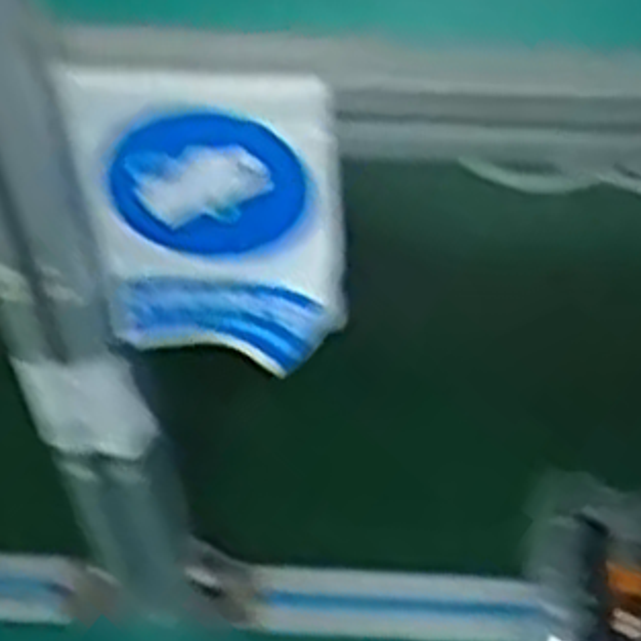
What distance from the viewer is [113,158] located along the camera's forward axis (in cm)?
59.0

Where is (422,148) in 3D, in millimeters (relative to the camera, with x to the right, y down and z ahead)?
(42, -70, 587)

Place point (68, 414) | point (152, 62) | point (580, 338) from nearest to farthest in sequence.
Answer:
1. point (152, 62)
2. point (68, 414)
3. point (580, 338)

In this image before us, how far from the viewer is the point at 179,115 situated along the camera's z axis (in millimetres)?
567

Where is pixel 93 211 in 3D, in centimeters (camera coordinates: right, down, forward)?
(-9.4, -4.5, 61.2)

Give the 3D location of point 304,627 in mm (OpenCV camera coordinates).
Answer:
(-10, 187, 875)

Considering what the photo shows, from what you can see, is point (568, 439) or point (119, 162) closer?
point (119, 162)

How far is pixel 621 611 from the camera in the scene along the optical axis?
679 millimetres

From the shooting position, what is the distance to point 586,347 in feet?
2.915

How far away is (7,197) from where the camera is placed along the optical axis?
56.2cm

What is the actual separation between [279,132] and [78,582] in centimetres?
41.7

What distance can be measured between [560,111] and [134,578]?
0.396 metres

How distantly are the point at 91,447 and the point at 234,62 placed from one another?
23.6 cm

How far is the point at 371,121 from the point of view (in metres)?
0.572

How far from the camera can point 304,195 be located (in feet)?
1.946

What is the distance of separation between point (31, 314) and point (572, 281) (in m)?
0.357

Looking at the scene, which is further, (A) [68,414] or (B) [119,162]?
(A) [68,414]

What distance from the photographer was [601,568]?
2.282 ft

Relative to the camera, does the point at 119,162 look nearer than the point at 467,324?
Yes

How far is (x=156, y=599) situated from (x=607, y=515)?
0.276m

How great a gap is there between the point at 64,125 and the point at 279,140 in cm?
8.2

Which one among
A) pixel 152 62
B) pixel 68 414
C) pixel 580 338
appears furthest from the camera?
pixel 580 338

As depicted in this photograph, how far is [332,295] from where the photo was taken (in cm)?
63.0
